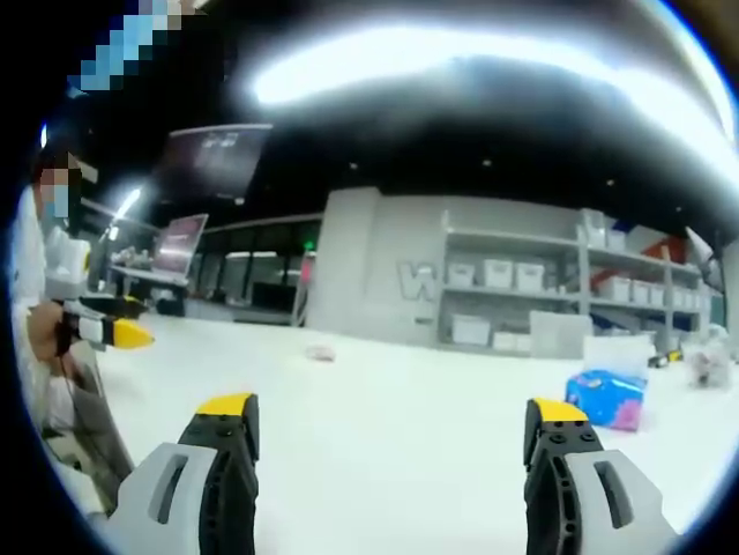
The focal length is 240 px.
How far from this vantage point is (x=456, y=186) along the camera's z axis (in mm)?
2974

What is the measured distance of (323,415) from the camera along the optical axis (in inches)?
9.40

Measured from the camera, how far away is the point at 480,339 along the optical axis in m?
2.34

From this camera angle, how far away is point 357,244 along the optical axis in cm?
305.4

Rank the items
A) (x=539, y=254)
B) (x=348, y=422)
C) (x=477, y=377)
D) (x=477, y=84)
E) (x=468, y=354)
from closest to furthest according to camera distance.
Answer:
(x=348, y=422)
(x=477, y=377)
(x=468, y=354)
(x=477, y=84)
(x=539, y=254)

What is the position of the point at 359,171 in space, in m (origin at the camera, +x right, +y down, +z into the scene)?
(-0.323, -1.542, 3.013)

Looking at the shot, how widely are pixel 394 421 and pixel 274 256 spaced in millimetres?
3803

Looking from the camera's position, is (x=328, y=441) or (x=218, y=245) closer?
(x=328, y=441)

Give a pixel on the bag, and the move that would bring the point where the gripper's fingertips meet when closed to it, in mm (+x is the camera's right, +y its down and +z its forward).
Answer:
[320,353], offset (-163, 101, 433)

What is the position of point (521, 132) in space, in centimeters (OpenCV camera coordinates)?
(141.0, -159.5, 186.5)

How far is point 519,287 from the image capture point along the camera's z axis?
6.820 ft

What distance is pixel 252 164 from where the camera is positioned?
0.71 meters

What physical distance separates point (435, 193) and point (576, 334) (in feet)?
8.65

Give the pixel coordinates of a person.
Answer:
(40,301)

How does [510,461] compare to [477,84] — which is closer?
[510,461]

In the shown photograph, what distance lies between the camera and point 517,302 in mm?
2629

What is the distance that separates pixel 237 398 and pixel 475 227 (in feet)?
10.50

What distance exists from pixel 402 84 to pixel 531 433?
97.93 inches

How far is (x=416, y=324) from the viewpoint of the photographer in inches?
108.96
